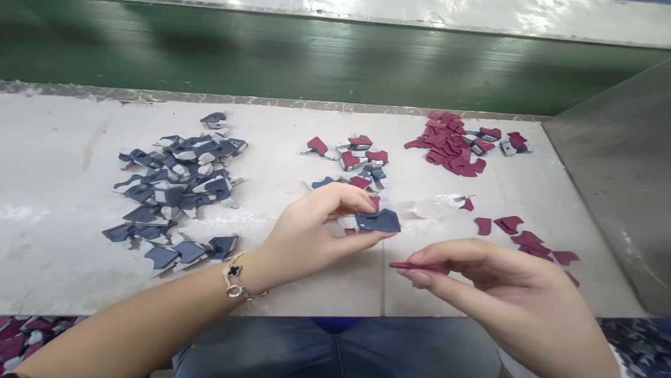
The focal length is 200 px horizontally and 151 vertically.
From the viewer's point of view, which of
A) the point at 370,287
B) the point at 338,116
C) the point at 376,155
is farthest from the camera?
the point at 338,116

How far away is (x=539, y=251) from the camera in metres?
0.305

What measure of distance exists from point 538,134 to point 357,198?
0.466 metres

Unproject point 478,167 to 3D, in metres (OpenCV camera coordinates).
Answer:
(0.243, -0.050, 0.346)

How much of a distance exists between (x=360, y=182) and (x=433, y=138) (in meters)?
0.186

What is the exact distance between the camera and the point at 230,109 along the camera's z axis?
1.111ft

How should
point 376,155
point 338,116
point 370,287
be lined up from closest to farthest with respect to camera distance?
1. point 370,287
2. point 376,155
3. point 338,116

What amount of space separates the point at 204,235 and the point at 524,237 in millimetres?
455

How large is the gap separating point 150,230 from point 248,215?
118 millimetres

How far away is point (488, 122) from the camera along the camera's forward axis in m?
0.390

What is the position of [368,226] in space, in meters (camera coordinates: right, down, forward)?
(0.029, 0.043, 0.178)

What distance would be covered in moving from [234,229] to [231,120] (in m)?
0.242

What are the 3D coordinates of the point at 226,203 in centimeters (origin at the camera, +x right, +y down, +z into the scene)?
(-14.8, 2.7, 26.4)

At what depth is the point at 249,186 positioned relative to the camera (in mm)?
291

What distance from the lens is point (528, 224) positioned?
1.057 feet

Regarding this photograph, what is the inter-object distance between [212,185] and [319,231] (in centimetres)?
18.0

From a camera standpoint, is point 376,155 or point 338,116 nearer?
point 376,155

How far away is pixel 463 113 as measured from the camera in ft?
1.294

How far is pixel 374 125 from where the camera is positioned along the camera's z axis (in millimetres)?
361

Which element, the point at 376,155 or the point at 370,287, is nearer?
the point at 370,287

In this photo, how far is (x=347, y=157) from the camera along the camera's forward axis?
1.019 ft

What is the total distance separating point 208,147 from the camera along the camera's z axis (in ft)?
0.874
